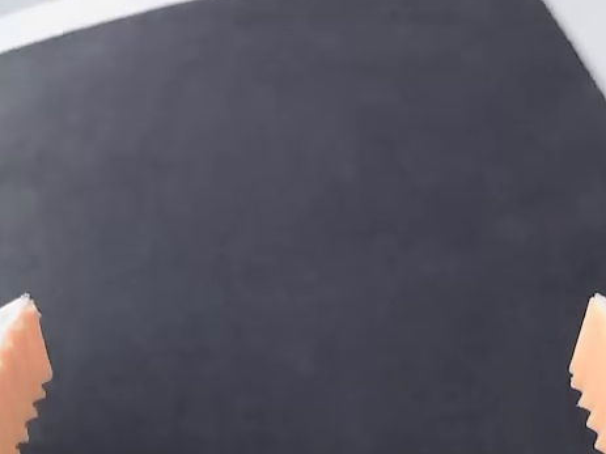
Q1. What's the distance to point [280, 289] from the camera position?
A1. About 52.3 cm.

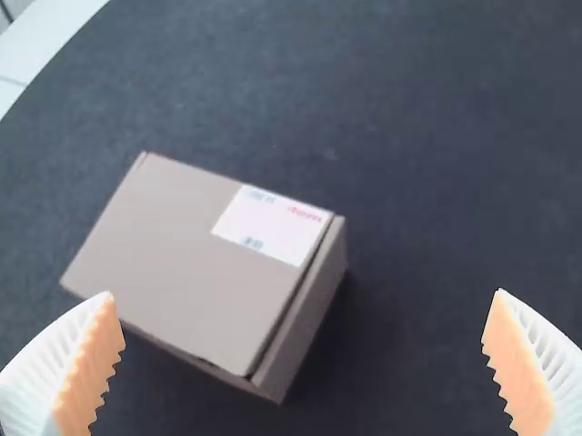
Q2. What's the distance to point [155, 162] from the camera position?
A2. About 37.5 cm.

